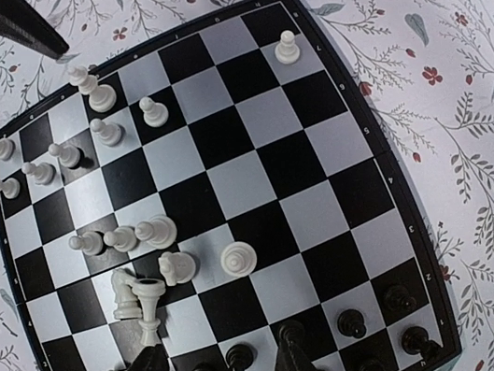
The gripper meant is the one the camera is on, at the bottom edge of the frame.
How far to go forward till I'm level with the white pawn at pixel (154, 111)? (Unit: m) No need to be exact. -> 0.13 m
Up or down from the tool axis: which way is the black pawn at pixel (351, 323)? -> down
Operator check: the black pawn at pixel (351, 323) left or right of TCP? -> right
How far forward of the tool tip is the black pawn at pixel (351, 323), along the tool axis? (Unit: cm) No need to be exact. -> 5 cm
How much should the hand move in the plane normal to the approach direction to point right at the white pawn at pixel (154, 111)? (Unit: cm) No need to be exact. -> left by 4 cm, up by 5 cm
